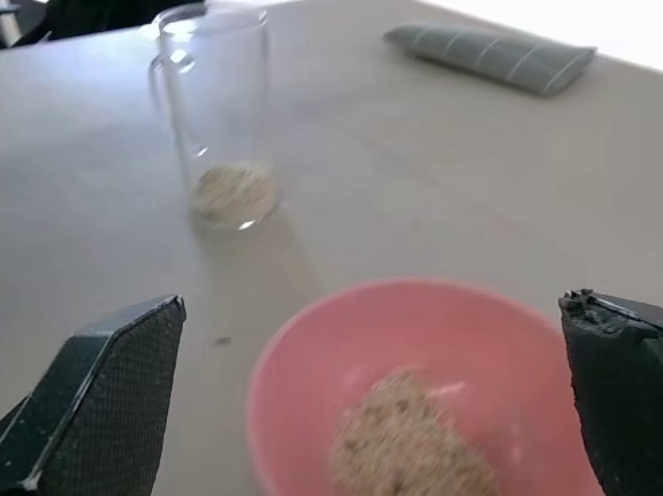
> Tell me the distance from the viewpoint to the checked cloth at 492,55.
Roughly 57.9 centimeters from the viewpoint.
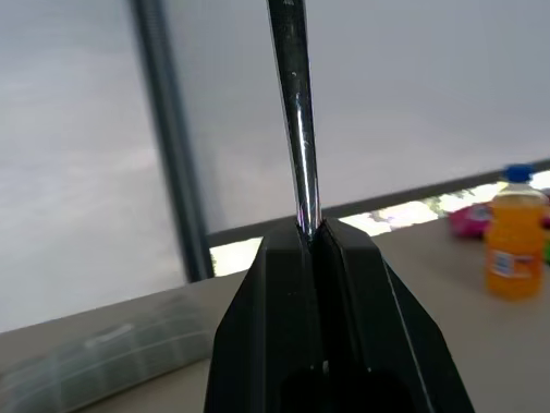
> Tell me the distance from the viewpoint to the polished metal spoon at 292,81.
Roughly 8.6 centimeters from the viewpoint.
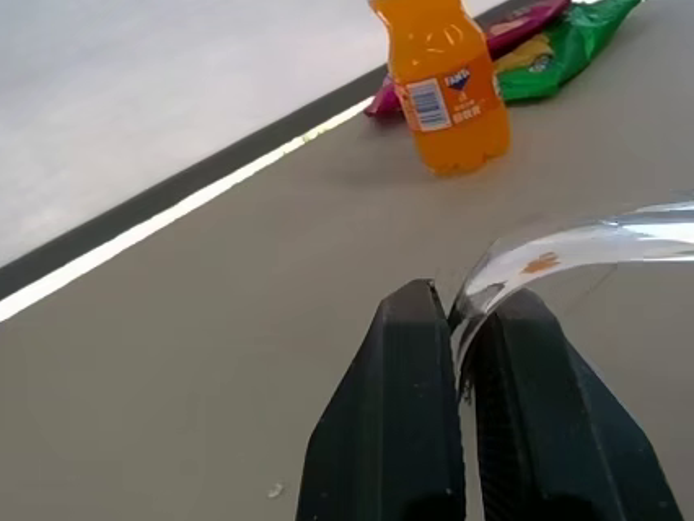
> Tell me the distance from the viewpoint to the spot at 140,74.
Roughly 67.3 centimeters from the viewpoint.
